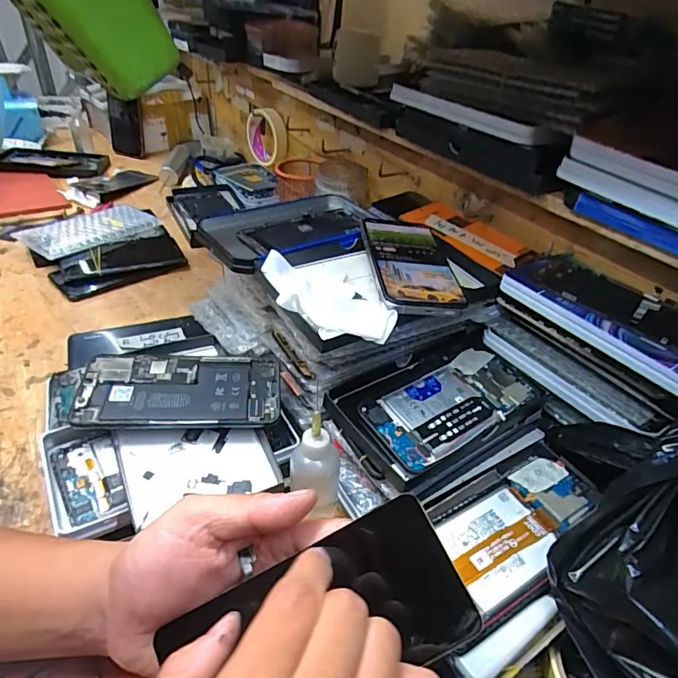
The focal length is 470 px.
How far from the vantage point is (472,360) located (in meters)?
0.429

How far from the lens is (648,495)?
0.787 ft

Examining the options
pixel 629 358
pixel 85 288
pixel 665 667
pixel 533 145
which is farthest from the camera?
pixel 85 288

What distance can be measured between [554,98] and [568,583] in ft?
1.105

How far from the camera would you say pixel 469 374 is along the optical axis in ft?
1.371

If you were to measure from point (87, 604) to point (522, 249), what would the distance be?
456 millimetres

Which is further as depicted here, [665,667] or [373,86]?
[373,86]

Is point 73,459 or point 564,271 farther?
point 564,271

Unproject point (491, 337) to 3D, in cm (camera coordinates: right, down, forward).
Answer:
(14.8, -0.1, 45.0)

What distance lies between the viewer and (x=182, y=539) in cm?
23.0

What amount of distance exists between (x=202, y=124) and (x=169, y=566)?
1.001m

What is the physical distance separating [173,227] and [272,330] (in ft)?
1.303

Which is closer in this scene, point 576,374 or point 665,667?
point 665,667

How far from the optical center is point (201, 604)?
0.236 meters

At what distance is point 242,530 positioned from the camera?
23.7 cm

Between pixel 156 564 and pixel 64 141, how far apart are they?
1.064 m

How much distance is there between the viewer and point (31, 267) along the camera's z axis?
618 mm

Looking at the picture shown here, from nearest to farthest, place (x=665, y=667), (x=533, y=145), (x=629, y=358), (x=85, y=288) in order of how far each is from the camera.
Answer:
(x=665, y=667) < (x=629, y=358) < (x=533, y=145) < (x=85, y=288)

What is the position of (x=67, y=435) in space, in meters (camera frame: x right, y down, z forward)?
(-0.215, 0.077, 0.374)

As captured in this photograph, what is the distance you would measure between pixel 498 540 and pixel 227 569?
17.5 cm

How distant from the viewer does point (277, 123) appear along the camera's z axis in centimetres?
81.3

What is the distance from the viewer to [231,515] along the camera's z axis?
9.24 inches

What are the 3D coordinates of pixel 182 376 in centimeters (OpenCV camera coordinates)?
(-13.1, 3.2, 39.5)
